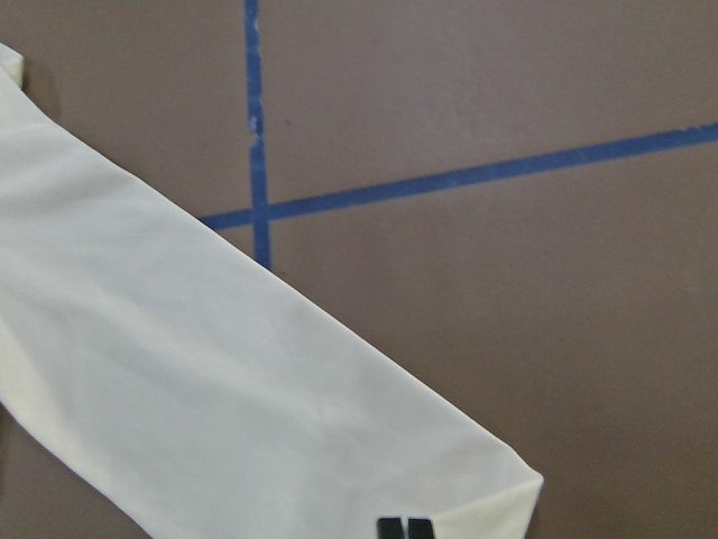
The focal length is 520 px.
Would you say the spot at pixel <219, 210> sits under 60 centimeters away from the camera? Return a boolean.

true

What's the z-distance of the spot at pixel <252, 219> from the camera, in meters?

The depth is 0.303 meters.

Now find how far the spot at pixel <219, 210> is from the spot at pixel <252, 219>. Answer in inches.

Looks like 0.9 inches.

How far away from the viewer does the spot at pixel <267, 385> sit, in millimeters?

Somewhere near 271 millimeters.

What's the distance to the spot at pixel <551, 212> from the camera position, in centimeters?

It's about 27.0 centimeters away.

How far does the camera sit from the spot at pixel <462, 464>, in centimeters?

Its depth is about 24.0 centimeters.

